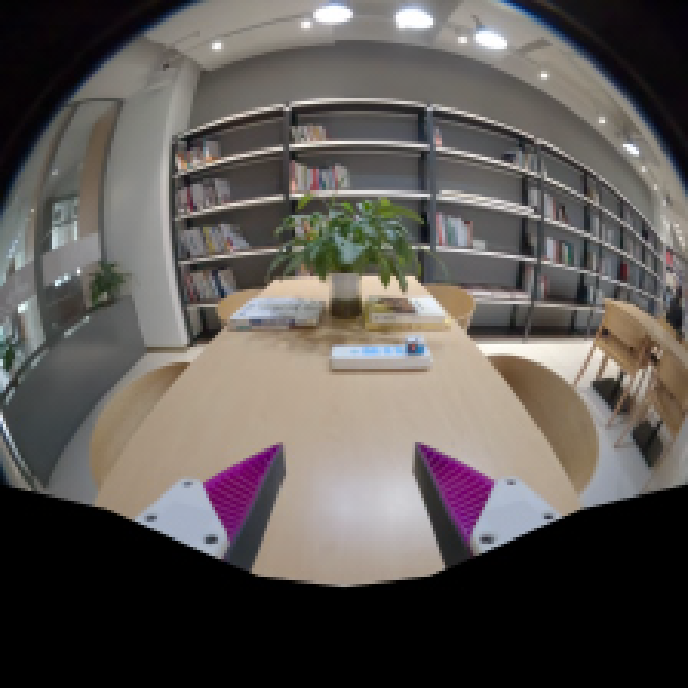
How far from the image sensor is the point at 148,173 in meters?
1.457

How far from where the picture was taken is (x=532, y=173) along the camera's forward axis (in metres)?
1.451

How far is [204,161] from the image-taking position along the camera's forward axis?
5.297 feet

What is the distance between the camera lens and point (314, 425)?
0.388 meters

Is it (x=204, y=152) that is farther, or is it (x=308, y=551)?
(x=204, y=152)

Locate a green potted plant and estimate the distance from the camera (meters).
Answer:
(348, 241), 0.583 meters

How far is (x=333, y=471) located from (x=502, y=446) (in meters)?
0.244

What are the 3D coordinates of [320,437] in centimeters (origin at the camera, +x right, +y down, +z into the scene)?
(-3.4, 13.4, 36.6)

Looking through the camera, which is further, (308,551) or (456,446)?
(456,446)

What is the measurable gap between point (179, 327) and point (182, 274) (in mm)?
480

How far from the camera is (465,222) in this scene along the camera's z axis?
1.956 metres

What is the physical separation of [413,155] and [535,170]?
1173 mm

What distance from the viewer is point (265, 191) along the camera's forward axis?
6.406 ft

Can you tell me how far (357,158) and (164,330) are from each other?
232.7 cm

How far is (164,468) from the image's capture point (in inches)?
11.42

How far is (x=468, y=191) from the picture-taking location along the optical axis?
1.881 m

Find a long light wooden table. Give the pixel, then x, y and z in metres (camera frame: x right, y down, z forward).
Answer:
(324,431), at (-0.030, 0.128, 0.376)

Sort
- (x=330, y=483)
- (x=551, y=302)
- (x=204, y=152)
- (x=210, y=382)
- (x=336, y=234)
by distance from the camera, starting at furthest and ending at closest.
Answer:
(x=551, y=302), (x=204, y=152), (x=336, y=234), (x=210, y=382), (x=330, y=483)

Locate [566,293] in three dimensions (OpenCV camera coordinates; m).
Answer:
(2.535, -0.569, 2.216)

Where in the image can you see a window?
(62, 231)
